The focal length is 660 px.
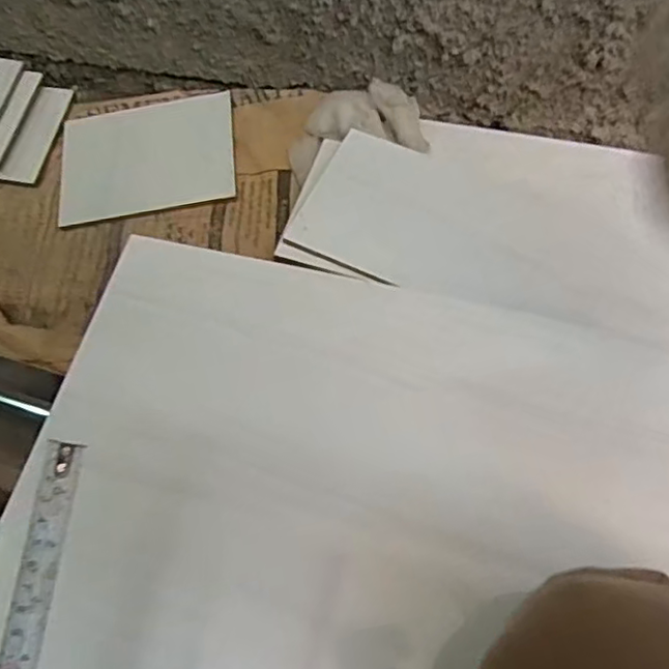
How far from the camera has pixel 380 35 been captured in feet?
2.23

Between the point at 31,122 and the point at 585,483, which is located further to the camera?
the point at 31,122

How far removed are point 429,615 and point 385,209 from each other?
38.9 centimetres

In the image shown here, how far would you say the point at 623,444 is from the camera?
1.798 feet

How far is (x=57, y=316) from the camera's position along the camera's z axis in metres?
0.71

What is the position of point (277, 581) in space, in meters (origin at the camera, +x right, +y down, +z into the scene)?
(-0.042, 0.182, 0.484)

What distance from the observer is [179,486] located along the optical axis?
0.50 meters

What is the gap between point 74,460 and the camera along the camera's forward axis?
324mm

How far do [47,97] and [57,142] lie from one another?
64 mm

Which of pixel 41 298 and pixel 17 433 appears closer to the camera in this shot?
pixel 17 433

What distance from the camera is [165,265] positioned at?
60.3 cm

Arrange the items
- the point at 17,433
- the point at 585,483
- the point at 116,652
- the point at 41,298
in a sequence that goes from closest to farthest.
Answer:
the point at 116,652
the point at 585,483
the point at 17,433
the point at 41,298

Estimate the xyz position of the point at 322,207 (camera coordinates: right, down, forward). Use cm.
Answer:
(-1.2, -13.1, 67.5)

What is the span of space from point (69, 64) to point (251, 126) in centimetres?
26.8

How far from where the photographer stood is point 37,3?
29.29 inches

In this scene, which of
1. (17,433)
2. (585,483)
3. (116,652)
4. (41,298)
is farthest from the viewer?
(41,298)

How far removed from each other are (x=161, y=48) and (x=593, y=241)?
53.0cm

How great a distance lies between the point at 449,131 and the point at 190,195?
1.006ft

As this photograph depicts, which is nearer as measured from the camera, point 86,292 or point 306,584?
point 306,584

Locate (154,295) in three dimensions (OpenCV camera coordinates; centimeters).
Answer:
(-16.2, -3.5, 59.2)

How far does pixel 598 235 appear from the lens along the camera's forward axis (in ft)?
2.08

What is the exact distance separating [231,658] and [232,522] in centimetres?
9.3

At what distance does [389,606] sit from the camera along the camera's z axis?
480 millimetres
